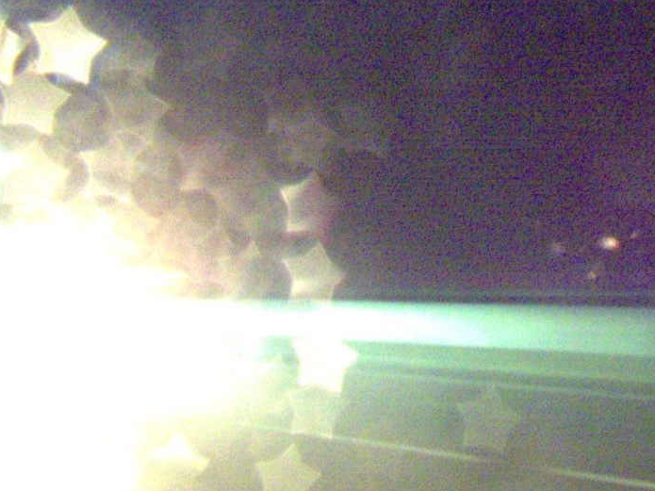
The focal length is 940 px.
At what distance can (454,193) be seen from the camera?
51.5m

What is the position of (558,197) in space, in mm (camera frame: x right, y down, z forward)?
(12080, -2406, 48274)

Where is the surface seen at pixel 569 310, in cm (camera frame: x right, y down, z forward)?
(327, 84, 1248)

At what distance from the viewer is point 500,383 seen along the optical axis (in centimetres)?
1165

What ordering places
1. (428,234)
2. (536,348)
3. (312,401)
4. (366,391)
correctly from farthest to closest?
(428,234)
(536,348)
(366,391)
(312,401)

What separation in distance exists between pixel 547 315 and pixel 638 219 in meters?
32.4

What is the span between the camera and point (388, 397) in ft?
35.0

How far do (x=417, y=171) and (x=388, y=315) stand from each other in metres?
40.0

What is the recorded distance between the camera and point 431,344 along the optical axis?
1402 cm

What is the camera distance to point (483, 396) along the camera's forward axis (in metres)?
10.8

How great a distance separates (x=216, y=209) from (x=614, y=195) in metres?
33.8

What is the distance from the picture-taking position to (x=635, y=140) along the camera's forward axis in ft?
172

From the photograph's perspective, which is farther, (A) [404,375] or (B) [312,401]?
(A) [404,375]

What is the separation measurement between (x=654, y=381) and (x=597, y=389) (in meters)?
0.75

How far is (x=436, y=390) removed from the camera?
36.5ft

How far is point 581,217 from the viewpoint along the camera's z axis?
1823 inches

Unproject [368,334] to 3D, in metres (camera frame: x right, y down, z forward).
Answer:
(0.70, 1.37, 14.90)

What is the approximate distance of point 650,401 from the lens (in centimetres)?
964

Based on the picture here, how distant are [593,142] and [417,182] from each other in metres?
10.6

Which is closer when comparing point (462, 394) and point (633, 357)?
point (462, 394)

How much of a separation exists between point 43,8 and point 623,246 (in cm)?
4244

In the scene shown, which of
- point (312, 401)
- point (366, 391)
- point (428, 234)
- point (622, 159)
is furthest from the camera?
point (428, 234)
